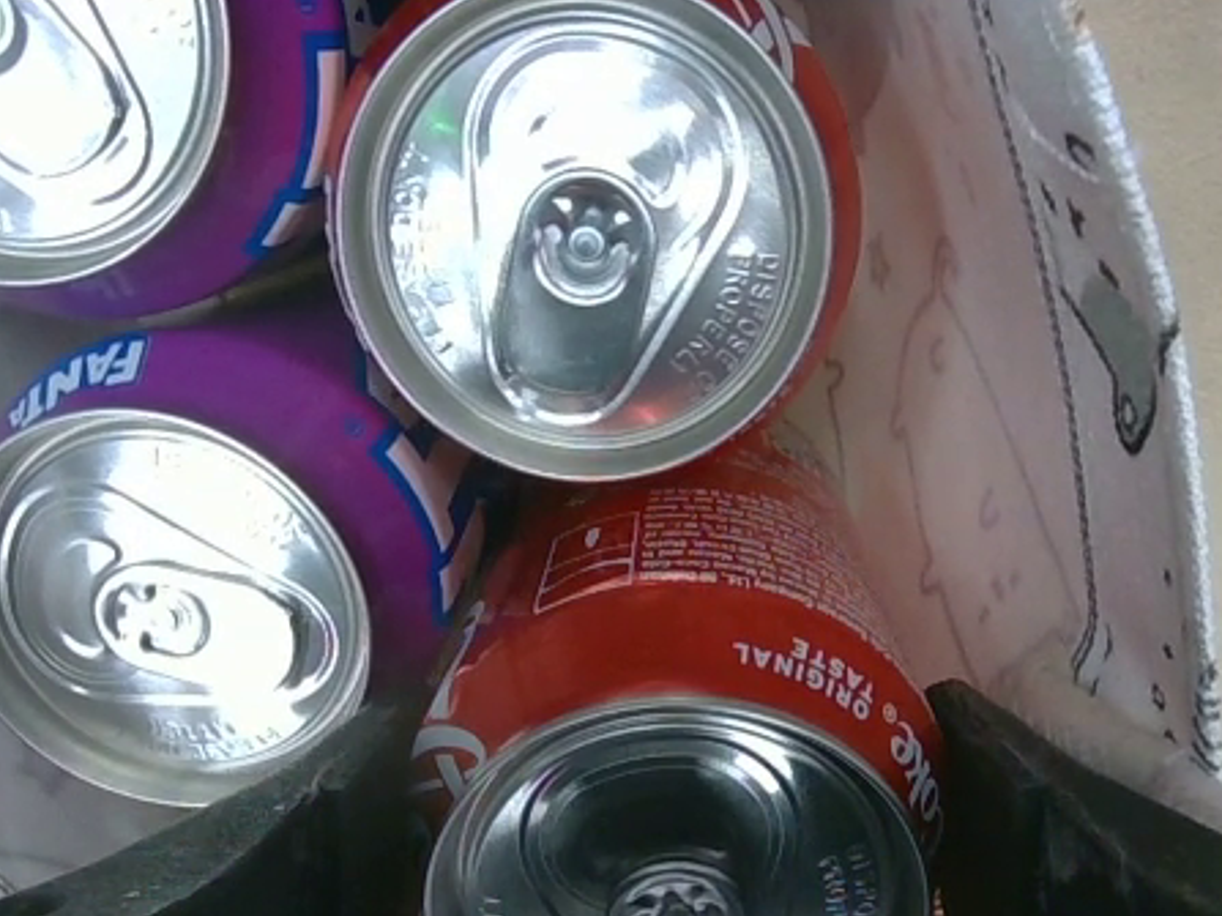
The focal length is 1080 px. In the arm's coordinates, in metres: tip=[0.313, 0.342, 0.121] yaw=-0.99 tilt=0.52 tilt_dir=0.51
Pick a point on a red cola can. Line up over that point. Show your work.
Red cola can: pixel (597, 187)
Where the gripper would land: (682, 699)
Offset right in the picture ≈ -0.009 m
Offset up in the picture ≈ 0.067 m
Picture right, in the arm's axes = (cos(yaw), sin(yaw)) = (cos(-0.99), sin(-0.99)) = (0.549, -0.836)
Picture up, in the arm's axes = (-sin(yaw), cos(yaw)) = (0.836, 0.549)
Move = offset right · picture right + offset up · picture up = -0.009 · (0.549, -0.836) + 0.067 · (0.836, 0.549) = (0.051, 0.044) m
New position = tip + move = (0.313, 0.342) + (0.051, 0.044) = (0.364, 0.386) m
Length of the move = √(0.051² + 0.044²) = 0.067 m
Lined up before moving (within 0.02 m)? 0.067 ≥ 0.02, so no
